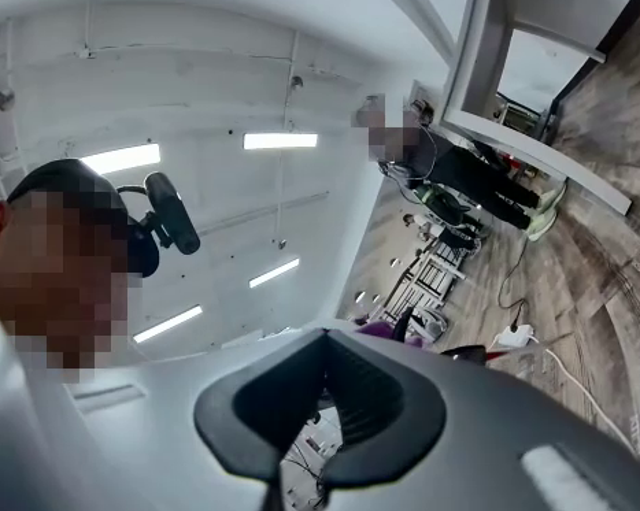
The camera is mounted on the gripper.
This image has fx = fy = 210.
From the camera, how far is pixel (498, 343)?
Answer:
77.4 cm
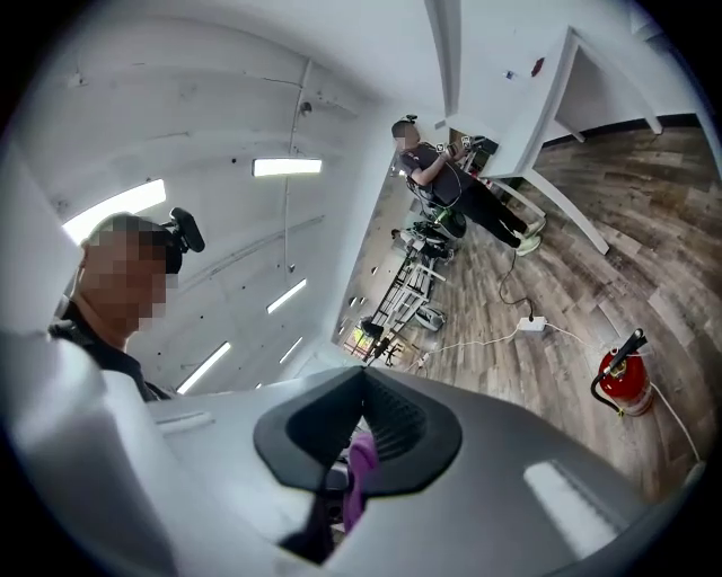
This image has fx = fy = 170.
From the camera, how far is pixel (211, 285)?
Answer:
230.3 cm
